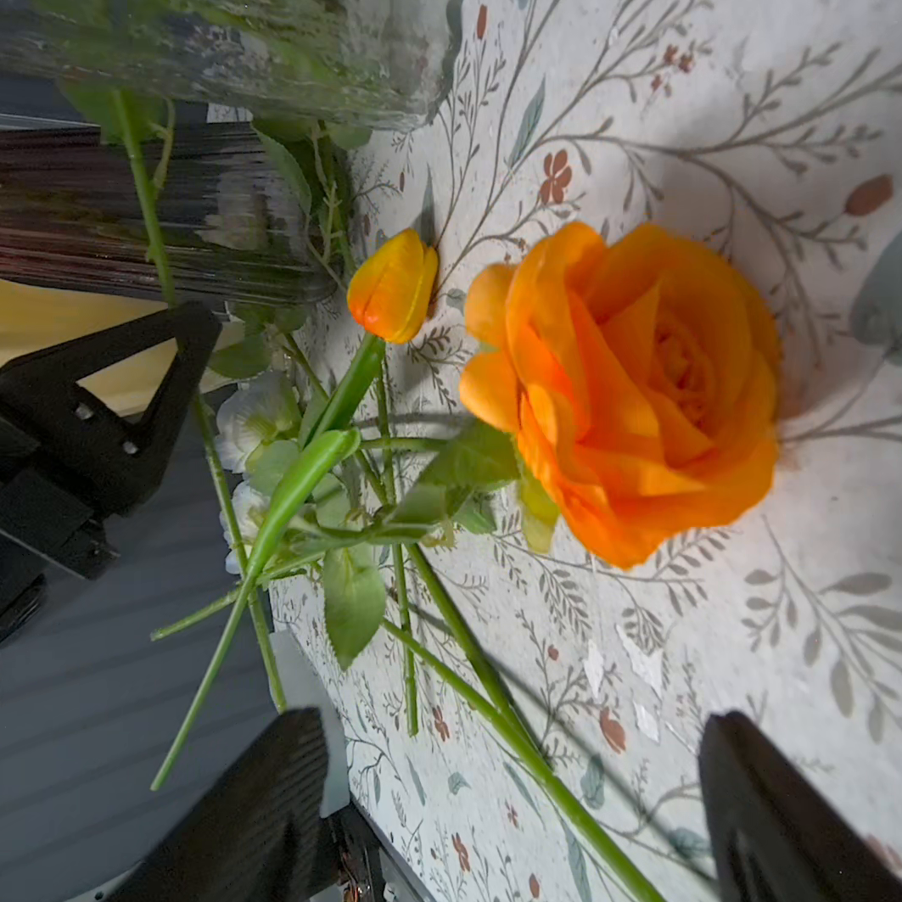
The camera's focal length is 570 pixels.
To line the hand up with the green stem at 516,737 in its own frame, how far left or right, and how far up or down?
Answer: In the gripper frame, pointing the fingers straight at the green stem at 516,737 calls for a shift of 0.2 cm to the left and 12.4 cm down.
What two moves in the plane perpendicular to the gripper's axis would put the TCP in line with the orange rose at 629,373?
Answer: Aligning the claw with the orange rose at 629,373 in the gripper frame takes 2.0 cm to the right and 4.6 cm up.
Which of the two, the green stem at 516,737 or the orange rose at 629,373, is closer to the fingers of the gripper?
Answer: The answer is the orange rose.
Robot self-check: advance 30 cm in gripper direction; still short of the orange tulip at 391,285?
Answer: No
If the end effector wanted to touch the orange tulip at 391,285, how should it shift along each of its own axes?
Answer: You'd move 5.5 cm to the left, 2.6 cm up and 17.3 cm forward.
